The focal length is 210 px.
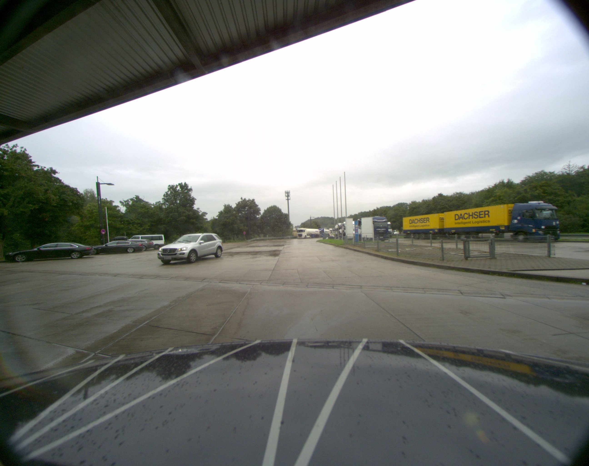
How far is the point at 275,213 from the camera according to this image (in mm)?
64965

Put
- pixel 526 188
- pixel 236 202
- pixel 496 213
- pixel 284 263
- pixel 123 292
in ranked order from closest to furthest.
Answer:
pixel 123 292 < pixel 284 263 < pixel 496 213 < pixel 526 188 < pixel 236 202

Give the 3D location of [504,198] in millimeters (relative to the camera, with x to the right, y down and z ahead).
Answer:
(37143, -6431, 36806)

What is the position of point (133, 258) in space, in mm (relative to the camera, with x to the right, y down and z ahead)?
(-13288, 1890, 16938)

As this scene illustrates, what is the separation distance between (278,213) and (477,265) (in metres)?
58.0

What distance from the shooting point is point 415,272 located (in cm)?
815

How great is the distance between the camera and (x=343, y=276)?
7713 millimetres

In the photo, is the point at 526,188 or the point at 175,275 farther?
the point at 526,188

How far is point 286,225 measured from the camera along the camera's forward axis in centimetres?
6499

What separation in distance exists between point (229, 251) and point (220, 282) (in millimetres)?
13956

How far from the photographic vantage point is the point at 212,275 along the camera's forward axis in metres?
8.59

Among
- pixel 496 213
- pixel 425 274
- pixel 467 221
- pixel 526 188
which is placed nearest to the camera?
pixel 425 274

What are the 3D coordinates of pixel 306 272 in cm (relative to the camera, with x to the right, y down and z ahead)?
(47, 157, 879)

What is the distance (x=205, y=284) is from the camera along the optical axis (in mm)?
7153

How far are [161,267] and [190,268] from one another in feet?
6.35

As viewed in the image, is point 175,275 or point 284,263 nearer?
point 175,275

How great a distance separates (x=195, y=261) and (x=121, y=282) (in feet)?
13.5

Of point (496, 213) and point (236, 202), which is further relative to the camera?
point (236, 202)

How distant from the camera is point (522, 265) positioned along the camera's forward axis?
7904 mm

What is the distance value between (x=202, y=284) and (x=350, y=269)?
595 cm

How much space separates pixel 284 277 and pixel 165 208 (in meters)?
41.6

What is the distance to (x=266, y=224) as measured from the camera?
215 ft

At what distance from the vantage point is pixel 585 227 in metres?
30.3
